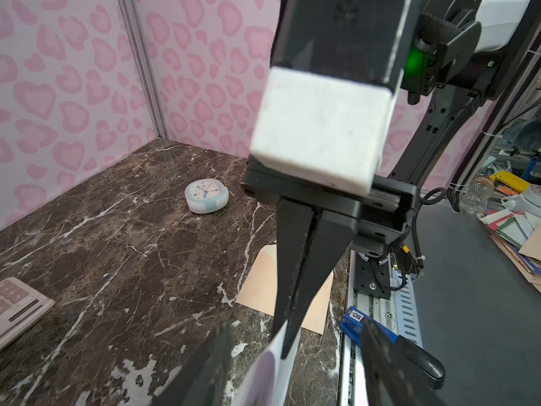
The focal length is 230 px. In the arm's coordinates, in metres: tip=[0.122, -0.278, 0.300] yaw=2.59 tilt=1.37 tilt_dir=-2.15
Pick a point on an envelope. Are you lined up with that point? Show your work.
Envelope: at (257, 295)
Spot straight below the gripper: (293, 334)
Error right in the picture ≈ -0.036 m
Error up in the picture ≈ 0.187 m
Picture right, in the arm's axes = (cos(yaw), sin(yaw)) = (cos(2.59), sin(2.59)) = (-0.852, 0.524)
Picture up, in the arm's axes = (-sin(yaw), cos(yaw)) = (-0.524, -0.852)
Move = error right × picture right + error up × picture up = -0.036 × (-0.852, 0.524) + 0.187 × (-0.524, -0.852) = (-0.067, -0.178) m
Goal = tip + move = (0.122, -0.278) + (-0.067, -0.178) = (0.055, -0.456) m
Length of the move = √((-0.067)² + (-0.178)²) = 0.190 m
Lined up (within 0.02 m)? 0.190 ≥ 0.02, so no
